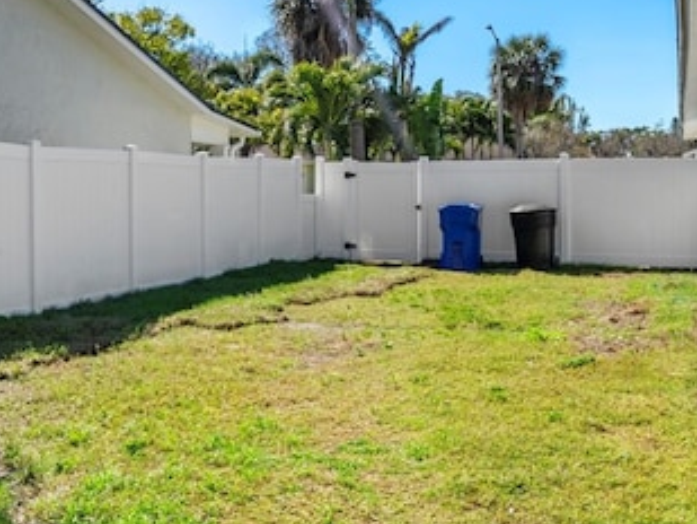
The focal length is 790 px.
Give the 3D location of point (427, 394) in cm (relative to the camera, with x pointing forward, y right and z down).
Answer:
(600, 59, 97)

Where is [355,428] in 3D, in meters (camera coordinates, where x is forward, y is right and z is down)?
(5.24, 0.05, 1.06)

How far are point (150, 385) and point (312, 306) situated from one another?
13.8 feet

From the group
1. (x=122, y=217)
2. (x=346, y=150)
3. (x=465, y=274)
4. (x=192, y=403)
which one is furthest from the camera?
(x=346, y=150)

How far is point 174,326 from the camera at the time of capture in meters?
8.58

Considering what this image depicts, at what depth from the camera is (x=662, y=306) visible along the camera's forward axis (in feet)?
31.8

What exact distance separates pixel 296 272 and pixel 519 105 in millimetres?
28701

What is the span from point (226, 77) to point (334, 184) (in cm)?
2249

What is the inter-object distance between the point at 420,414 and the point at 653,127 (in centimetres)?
3257

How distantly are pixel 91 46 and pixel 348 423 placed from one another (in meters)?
10.6

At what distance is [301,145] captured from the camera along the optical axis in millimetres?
21415

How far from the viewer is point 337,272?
525 inches

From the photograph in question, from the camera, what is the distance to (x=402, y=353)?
745cm

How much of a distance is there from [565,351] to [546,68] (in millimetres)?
34001

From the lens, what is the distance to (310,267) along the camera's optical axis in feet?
46.0

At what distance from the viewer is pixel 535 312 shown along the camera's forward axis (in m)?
9.49

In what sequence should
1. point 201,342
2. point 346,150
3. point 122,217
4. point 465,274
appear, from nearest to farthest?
1. point 201,342
2. point 122,217
3. point 465,274
4. point 346,150

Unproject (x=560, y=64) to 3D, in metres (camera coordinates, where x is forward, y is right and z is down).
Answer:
(39.00, 10.61, -9.89)

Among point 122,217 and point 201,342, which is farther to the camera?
point 122,217

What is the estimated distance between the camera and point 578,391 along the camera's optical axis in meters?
5.94

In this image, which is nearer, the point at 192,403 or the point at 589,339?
the point at 192,403

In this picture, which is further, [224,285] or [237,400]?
[224,285]

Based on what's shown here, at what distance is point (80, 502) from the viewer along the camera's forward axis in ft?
13.0
